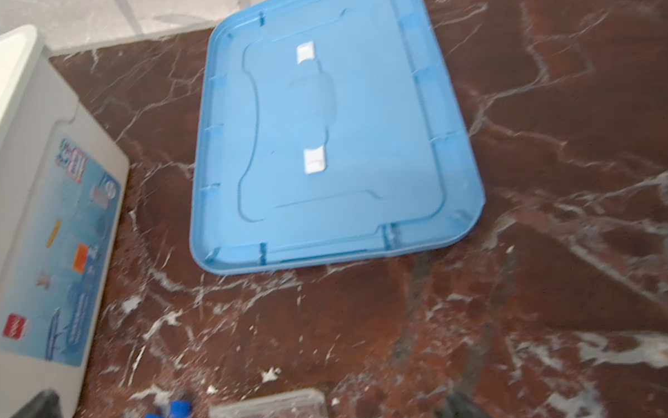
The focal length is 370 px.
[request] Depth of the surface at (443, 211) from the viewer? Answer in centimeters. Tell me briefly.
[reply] From the lens, the surface at (443, 211) is about 32 cm away.
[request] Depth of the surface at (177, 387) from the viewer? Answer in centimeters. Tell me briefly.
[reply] From the lens, the surface at (177, 387) is about 30 cm away.
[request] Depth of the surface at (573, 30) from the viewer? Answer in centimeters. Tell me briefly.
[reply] From the lens, the surface at (573, 30) is about 38 cm away.
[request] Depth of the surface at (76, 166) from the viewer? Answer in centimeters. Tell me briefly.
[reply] From the lens, the surface at (76, 166) is about 32 cm away.
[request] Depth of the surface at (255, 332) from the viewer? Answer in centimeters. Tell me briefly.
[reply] From the lens, the surface at (255, 332) is about 31 cm away.
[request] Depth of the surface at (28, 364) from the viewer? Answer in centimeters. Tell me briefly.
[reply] From the lens, the surface at (28, 364) is about 26 cm away.
